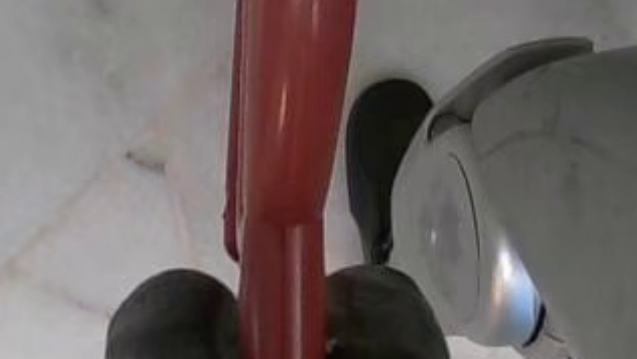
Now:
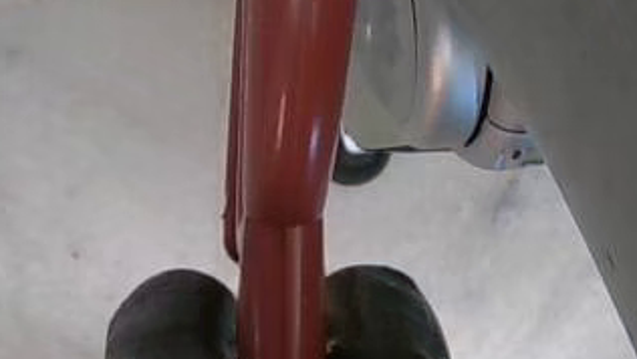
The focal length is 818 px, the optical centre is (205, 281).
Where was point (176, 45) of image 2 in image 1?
out of view
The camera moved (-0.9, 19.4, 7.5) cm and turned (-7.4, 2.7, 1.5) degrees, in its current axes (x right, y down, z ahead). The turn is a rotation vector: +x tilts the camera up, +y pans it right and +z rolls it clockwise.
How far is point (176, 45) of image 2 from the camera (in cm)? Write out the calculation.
Same point in image 1: out of view, so can't triangulate
Depth: about 58.7 cm
